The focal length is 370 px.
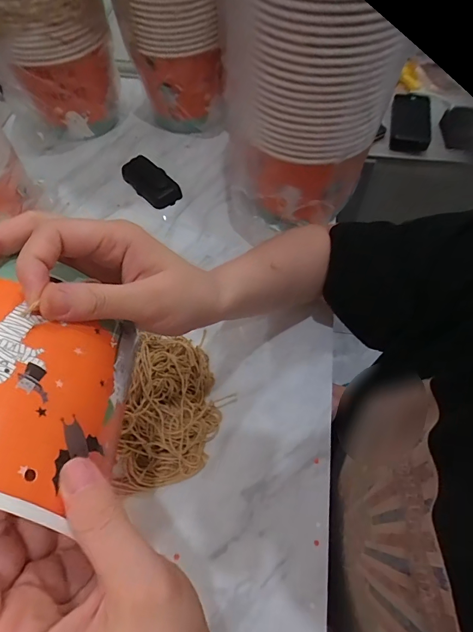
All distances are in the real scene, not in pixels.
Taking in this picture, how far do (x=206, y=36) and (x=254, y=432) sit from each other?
1.704ft

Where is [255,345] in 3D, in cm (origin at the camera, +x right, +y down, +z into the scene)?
(2.3, 3.7, 46.2)

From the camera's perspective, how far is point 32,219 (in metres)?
0.219

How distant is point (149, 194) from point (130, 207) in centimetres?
3.6

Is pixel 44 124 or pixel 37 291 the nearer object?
pixel 37 291

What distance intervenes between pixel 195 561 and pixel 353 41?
18.88 inches

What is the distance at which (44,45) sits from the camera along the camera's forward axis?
0.510 m

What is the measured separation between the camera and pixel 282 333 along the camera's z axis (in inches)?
18.23

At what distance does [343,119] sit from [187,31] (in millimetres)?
284

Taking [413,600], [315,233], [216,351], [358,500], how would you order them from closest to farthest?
[413,600] < [358,500] < [315,233] < [216,351]

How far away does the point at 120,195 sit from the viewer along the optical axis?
583 mm

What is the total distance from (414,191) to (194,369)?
2.059ft

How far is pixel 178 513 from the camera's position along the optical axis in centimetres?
36.9

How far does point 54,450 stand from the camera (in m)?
0.166

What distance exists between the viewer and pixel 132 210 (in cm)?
56.8

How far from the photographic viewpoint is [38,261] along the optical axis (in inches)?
7.54

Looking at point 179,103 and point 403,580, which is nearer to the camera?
point 403,580

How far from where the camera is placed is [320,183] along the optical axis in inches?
17.01

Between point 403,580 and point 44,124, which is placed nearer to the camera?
point 403,580

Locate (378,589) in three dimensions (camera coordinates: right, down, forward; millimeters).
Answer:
(109, 209, 285)

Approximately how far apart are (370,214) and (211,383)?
0.575 metres

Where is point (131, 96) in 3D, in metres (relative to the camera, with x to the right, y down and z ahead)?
(-0.199, -0.415, 0.706)

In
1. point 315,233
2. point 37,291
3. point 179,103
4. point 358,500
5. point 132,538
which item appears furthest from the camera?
point 179,103
